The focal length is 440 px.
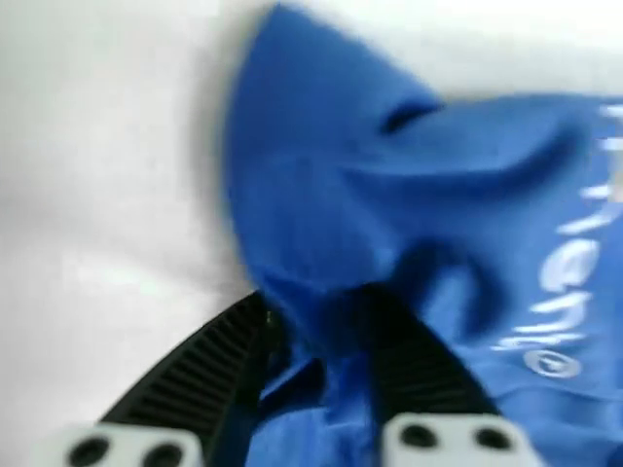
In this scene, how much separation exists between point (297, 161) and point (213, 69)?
0.092 feet

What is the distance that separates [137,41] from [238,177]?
3.7 cm

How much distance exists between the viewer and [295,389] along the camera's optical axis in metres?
0.135

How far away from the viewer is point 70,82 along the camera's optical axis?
3.92 inches

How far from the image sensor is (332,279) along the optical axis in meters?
0.119

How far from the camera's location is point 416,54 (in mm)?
99

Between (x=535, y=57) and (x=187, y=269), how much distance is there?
10.4cm

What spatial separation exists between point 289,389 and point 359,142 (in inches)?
3.07

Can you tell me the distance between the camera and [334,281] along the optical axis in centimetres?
11.9

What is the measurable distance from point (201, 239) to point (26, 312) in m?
0.058

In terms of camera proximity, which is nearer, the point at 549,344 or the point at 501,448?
the point at 501,448

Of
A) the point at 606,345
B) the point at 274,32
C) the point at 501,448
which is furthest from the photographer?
the point at 606,345

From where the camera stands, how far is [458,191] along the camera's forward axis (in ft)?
0.349

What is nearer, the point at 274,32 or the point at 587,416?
the point at 274,32

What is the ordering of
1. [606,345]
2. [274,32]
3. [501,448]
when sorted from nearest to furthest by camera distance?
[501,448] < [274,32] < [606,345]

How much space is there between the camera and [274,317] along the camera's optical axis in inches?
4.66

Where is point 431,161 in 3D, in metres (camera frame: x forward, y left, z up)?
(0.103, -0.028, 0.017)

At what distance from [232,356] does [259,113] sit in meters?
0.056

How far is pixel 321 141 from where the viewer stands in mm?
103

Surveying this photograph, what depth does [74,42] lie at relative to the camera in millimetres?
96

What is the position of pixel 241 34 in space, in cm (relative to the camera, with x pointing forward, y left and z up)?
(9.7, 1.5, 4.4)

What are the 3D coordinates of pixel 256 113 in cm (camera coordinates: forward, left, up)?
(10.3, 1.3, 2.8)

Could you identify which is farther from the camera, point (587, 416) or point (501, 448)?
point (587, 416)
